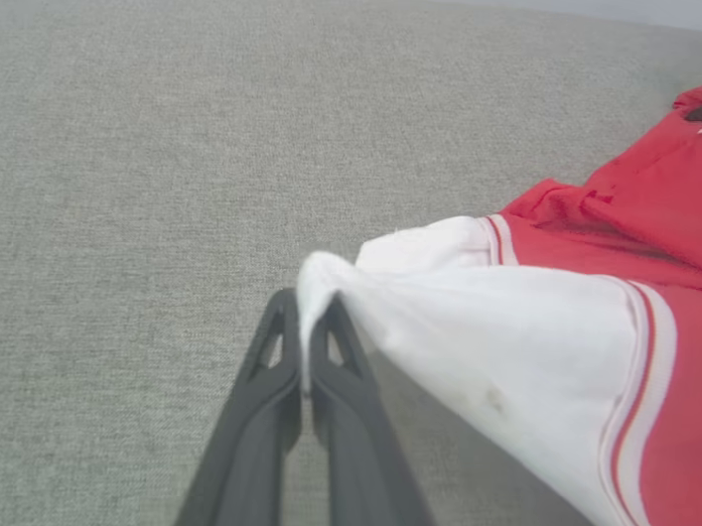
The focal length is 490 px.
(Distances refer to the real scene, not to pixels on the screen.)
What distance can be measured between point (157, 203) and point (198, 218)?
0.068 feet

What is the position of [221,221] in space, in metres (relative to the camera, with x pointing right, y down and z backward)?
(-0.058, -0.018, -0.216)

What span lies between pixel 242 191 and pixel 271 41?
150 millimetres

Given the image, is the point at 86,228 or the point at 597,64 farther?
the point at 597,64

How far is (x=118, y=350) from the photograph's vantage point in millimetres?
175

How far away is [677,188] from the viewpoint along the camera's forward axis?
0.256m

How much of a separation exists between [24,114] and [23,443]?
17.9 cm

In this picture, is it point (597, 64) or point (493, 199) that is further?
point (597, 64)

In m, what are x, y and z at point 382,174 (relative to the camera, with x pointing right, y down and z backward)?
(0.016, -0.045, -0.248)

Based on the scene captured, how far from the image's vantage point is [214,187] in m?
0.228

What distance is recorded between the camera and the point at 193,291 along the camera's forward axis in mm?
193

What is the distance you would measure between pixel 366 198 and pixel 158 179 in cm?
9.9

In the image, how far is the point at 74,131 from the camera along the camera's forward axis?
242mm

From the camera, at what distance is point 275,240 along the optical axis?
0.213 m

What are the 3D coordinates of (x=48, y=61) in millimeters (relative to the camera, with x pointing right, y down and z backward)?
(-182, -122, -283)

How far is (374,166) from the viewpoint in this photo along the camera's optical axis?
0.821 ft

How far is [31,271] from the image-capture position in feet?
0.621

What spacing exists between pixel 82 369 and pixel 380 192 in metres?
0.150

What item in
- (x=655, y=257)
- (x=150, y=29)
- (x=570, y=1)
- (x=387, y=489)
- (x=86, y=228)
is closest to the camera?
(x=387, y=489)

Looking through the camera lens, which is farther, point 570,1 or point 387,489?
point 570,1

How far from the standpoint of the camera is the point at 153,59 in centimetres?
29.5

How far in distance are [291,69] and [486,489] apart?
0.830 feet

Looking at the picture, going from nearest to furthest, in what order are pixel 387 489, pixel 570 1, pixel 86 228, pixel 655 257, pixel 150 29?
pixel 387 489 < pixel 86 228 < pixel 655 257 < pixel 150 29 < pixel 570 1
